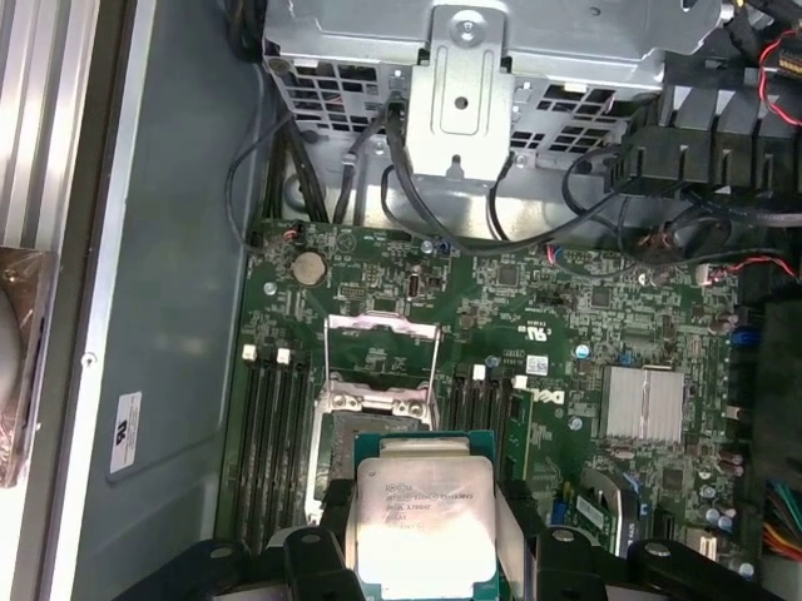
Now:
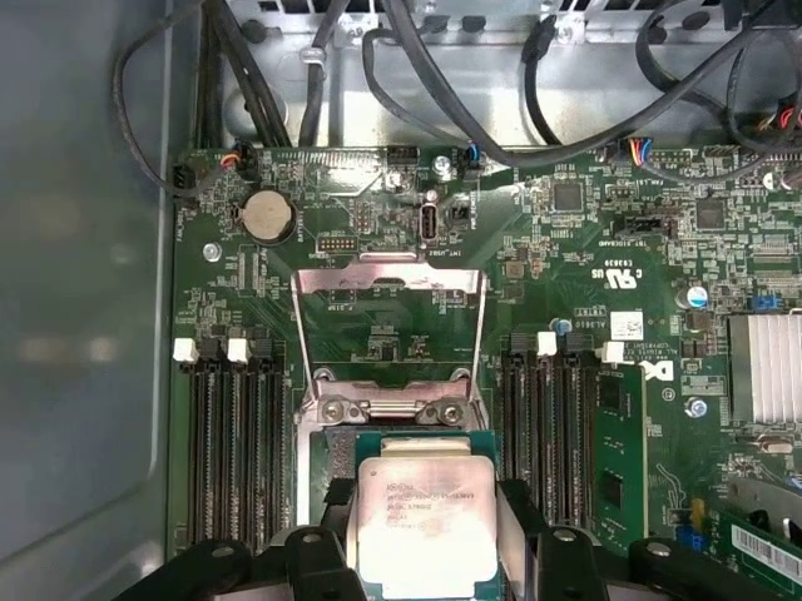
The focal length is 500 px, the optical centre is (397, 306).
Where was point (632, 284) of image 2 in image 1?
[543, 338]
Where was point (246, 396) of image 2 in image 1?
[284, 385]
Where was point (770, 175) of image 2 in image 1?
[643, 275]
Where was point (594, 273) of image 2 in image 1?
[519, 328]
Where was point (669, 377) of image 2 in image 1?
[561, 402]
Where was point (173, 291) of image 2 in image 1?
[241, 311]
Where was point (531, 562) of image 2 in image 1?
on the gripper
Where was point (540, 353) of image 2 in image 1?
[474, 378]
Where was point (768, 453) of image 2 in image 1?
[619, 458]
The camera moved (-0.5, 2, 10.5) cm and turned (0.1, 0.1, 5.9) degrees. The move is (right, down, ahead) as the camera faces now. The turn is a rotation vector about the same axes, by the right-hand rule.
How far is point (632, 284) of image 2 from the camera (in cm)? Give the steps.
Match in image 1: (543, 338)
Lens distortion: small
With the camera's turn undone = (543, 338) rotated by (-0.1, -0.1, -5.9) degrees = (545, 324)
Shift in x = 545 - 632 = -87 px
Pixels from centre = 545 - 397 = 148 px
Depth = (focal length * move right - pixels from centre * move ahead) / shift = (500 * (-0.5) - 148 * 10.5) / (-87) = (-250 - 1554) / (-87) = -1804 / (-87) = 20.7 cm
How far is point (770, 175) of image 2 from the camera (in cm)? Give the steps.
Match in image 1: (643, 275)
Lens distortion: small
With the camera's turn undone = (643, 275) rotated by (-0.1, -0.1, -5.9) degrees = (637, 251)
Shift in x = 637 - 770 = -133 px
Pixels from centre = 637 - 397 = 240 px
Depth = (focal length * move right - pixels from centre * move ahead) / shift = (500 * (-0.5) - 240 * 10.5) / (-133) = (-250 - 2520) / (-133) = -2770 / (-133) = 20.8 cm
